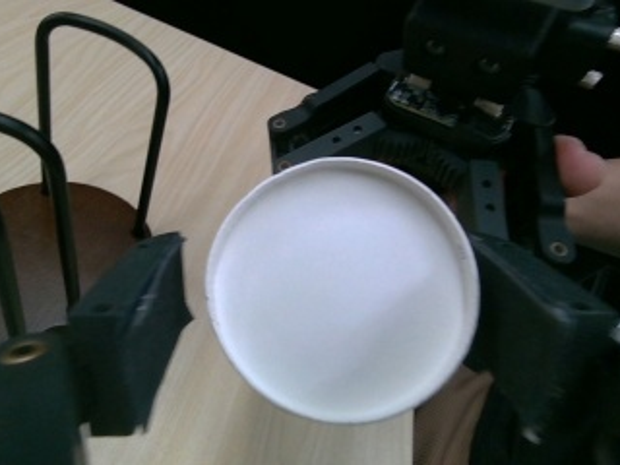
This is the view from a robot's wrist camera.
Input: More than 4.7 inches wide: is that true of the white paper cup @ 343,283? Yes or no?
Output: no
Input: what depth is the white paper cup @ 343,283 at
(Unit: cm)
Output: 8.4 centimetres
